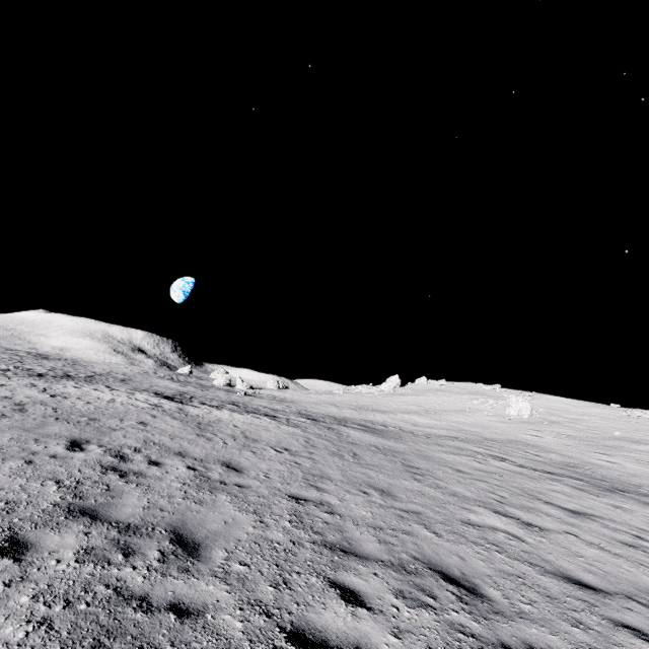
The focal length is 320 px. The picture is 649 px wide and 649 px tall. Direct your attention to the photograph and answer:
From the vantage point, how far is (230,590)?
386cm

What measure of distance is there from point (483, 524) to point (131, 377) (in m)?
41.0

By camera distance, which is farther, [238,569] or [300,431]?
[300,431]

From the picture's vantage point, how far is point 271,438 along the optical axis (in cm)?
1363

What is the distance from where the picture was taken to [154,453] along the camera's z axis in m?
8.72

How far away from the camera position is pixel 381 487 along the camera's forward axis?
9.38 m

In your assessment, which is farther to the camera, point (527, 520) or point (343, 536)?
point (527, 520)

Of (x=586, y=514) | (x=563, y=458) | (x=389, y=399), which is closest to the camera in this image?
(x=586, y=514)

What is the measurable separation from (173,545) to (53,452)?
4.94 meters

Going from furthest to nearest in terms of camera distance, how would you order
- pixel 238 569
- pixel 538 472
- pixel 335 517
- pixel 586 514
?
pixel 538 472 > pixel 586 514 > pixel 335 517 > pixel 238 569

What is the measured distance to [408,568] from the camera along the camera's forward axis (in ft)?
16.8

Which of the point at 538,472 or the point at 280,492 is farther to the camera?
the point at 538,472

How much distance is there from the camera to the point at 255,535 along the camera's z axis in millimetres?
5277

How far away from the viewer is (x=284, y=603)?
380 centimetres

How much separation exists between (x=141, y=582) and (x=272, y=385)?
64.1m

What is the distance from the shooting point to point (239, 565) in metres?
4.40

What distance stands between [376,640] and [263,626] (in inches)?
48.5

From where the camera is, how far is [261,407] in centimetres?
2723

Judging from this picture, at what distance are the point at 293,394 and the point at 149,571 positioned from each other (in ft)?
163

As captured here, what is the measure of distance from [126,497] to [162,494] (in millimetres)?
630

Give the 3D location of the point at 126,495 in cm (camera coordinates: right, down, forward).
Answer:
(-360, 311, 590)

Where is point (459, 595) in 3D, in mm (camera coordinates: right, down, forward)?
(1931, 3869, 4629)

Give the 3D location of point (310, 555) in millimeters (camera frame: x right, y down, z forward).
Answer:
(-211, 3552, 4996)
